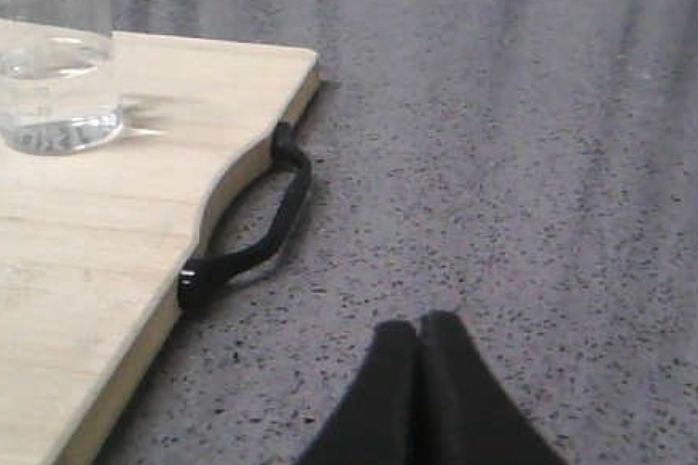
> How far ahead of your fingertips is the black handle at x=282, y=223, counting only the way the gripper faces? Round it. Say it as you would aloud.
fourteen centimetres
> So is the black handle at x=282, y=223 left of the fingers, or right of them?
left
